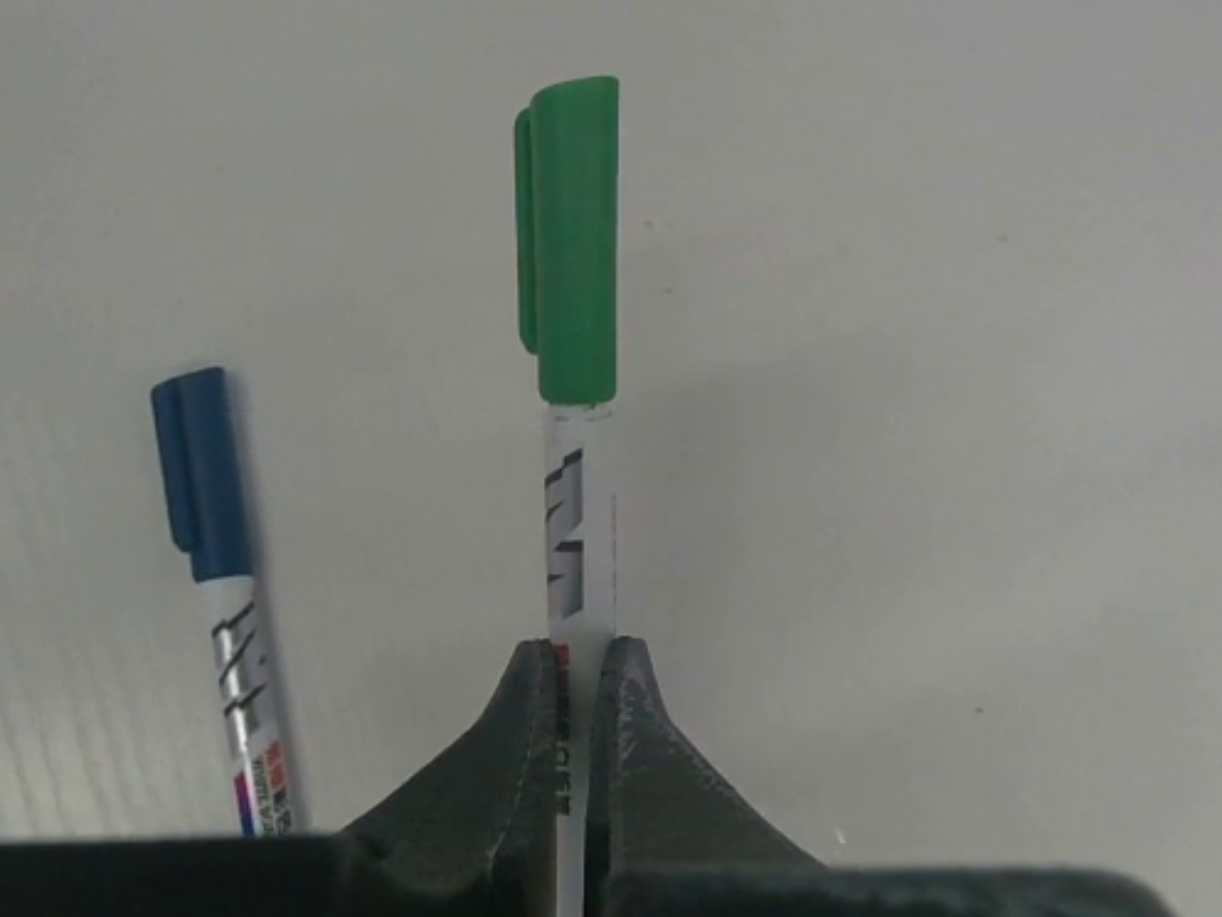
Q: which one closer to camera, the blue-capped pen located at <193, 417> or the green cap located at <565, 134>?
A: the green cap
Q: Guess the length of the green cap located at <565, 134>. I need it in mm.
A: 41mm
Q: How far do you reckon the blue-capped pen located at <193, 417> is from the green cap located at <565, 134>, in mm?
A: 99mm
